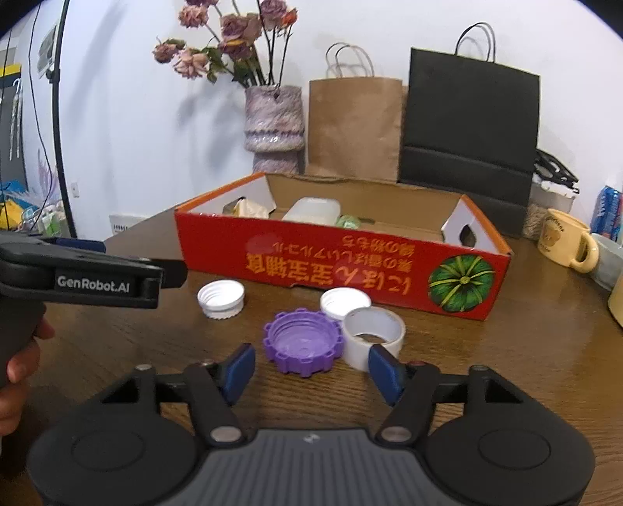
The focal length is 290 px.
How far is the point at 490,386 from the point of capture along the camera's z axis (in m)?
0.08

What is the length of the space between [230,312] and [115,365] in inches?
4.35

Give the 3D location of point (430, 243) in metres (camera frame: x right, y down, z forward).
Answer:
(0.095, -0.031, 0.219)

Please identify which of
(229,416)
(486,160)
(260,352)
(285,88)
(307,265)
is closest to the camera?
(229,416)

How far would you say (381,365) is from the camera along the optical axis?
116 mm

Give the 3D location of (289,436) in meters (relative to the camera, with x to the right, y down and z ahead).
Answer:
(-0.005, 0.033, 0.055)

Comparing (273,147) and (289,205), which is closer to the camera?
(289,205)

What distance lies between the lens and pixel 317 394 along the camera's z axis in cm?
17.8

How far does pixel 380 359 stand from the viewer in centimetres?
11.7

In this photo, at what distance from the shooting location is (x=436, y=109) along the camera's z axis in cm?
41.6

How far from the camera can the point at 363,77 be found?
47.6cm

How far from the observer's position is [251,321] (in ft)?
0.79

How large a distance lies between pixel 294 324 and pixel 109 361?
0.16m

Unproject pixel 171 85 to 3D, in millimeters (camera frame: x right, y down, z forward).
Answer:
(-447, -619, 676)

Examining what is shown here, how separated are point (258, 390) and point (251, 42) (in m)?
0.57

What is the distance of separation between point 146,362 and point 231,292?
0.10 m

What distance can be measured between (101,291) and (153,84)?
3.251 ft

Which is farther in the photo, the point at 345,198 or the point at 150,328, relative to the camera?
the point at 345,198

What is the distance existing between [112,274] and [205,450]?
8.9 cm

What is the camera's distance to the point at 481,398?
6.6cm

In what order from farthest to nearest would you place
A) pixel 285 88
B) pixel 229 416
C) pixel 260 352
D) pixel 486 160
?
pixel 285 88 → pixel 486 160 → pixel 260 352 → pixel 229 416

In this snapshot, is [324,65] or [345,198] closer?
[345,198]

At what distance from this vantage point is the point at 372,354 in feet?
0.42
